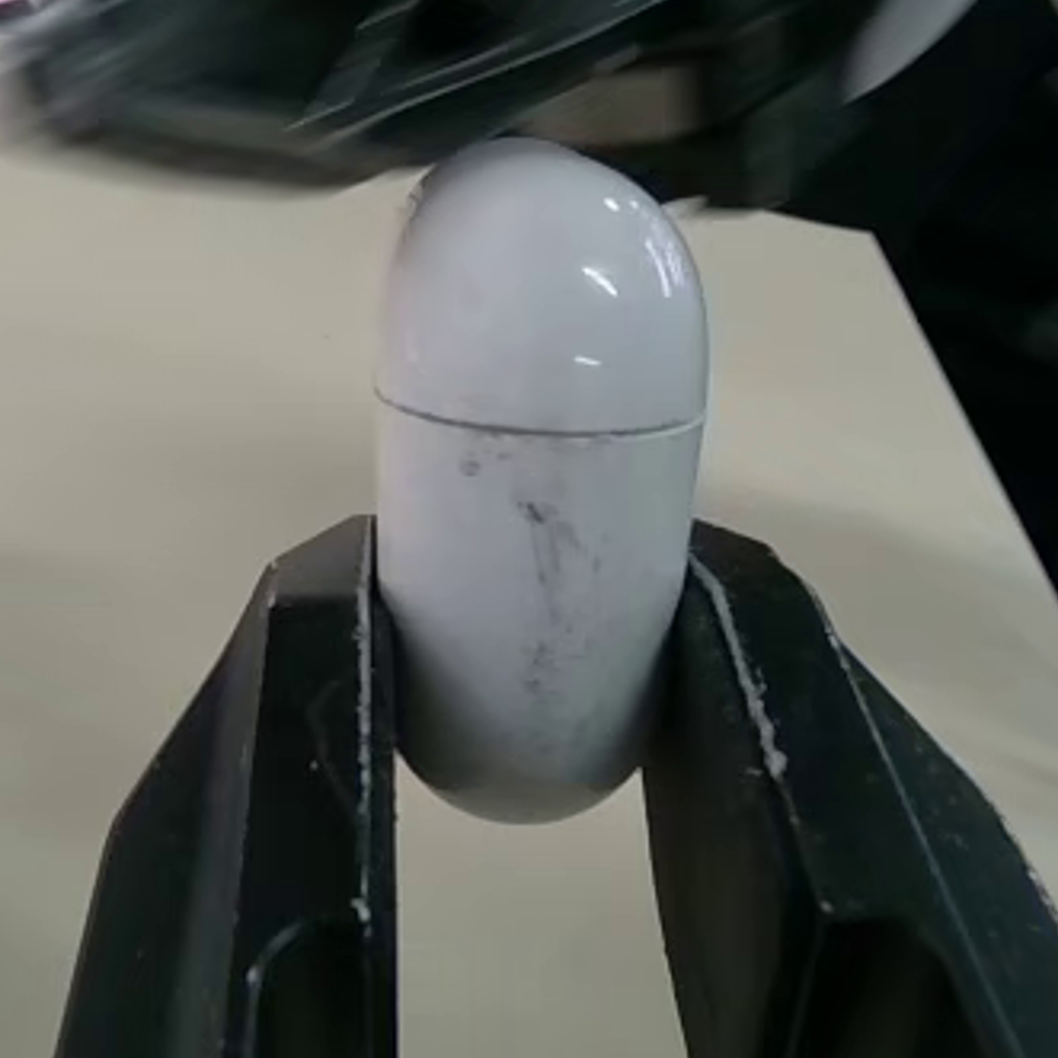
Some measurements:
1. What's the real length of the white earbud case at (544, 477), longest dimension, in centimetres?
4.3 cm
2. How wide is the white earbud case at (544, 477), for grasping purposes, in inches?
0.8 in
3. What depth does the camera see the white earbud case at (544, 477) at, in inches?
2.9 in
